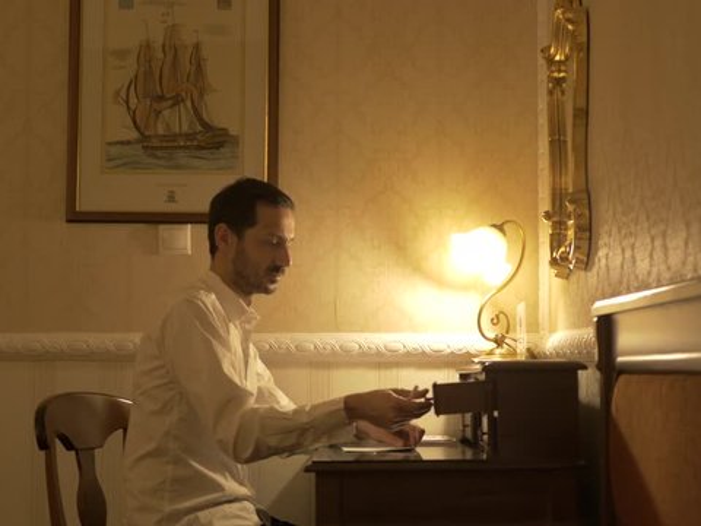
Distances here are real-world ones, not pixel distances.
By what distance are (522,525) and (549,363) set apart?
0.42m

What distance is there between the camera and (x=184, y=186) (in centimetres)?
378

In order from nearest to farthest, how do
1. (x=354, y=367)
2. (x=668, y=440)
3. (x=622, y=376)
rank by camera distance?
(x=668, y=440) → (x=622, y=376) → (x=354, y=367)

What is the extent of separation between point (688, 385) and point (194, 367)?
1031 mm

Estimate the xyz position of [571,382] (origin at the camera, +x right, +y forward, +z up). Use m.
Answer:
(0.57, 2.77, -0.31)

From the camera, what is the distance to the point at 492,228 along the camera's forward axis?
357 cm

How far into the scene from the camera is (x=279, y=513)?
366 centimetres

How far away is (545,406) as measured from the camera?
276 cm

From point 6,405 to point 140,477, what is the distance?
4.81ft

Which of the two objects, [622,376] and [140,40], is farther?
[140,40]

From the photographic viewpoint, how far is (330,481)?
2602 mm

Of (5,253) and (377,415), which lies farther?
(5,253)

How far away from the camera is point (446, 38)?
3836 millimetres

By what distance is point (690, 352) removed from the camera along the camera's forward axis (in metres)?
2.00

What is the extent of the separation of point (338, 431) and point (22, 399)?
182cm

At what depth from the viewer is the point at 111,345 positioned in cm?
369

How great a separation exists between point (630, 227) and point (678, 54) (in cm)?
48

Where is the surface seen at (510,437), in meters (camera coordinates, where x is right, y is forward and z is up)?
(0.41, 2.73, -0.44)

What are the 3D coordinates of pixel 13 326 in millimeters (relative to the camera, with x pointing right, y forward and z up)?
(-1169, 3738, -221)

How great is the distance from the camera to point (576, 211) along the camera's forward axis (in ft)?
9.79

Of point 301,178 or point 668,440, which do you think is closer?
point 668,440

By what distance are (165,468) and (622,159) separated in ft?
4.32

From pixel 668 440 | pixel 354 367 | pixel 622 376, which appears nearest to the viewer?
pixel 668 440
